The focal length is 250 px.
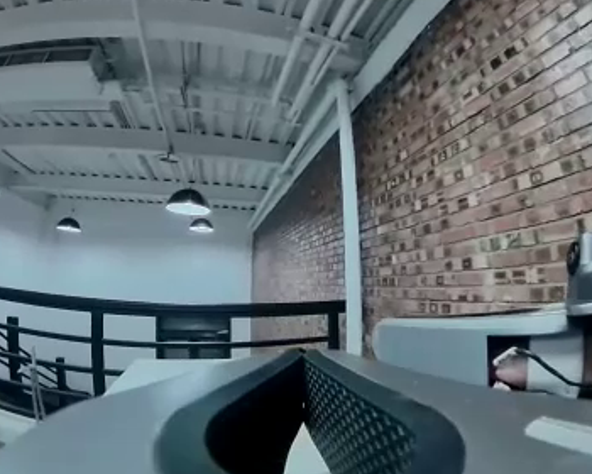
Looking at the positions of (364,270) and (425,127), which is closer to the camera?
(425,127)

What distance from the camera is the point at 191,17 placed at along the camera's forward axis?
1.317m

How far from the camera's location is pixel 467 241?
2.961ft

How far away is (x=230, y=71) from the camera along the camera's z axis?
2130 mm

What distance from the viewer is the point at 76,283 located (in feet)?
15.675

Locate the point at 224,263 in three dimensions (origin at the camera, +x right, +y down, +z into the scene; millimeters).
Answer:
(-1704, 626, 5958)

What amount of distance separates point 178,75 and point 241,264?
4.623 meters

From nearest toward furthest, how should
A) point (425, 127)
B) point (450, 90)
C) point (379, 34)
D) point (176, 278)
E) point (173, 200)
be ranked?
point (450, 90) < point (425, 127) < point (379, 34) < point (173, 200) < point (176, 278)

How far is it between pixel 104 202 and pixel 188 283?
2.799 meters

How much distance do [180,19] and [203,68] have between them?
0.802 meters

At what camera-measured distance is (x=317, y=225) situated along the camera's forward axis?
8.133 ft

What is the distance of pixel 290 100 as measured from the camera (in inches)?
88.83

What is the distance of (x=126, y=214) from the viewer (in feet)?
17.653

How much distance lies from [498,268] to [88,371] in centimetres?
203.1

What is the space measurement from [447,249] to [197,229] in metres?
4.993

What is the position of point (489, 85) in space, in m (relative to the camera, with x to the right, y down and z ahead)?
(0.756, -0.589, 0.757)

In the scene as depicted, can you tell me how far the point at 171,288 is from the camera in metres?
5.487

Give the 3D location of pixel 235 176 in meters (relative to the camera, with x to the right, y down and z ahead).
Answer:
(-1.142, -1.137, 4.713)

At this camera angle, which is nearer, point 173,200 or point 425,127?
point 425,127

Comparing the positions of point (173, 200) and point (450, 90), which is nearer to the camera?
point (450, 90)

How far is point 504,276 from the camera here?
740 mm

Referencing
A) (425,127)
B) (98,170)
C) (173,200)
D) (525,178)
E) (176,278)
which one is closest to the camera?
(525,178)

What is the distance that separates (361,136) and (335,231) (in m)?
0.777
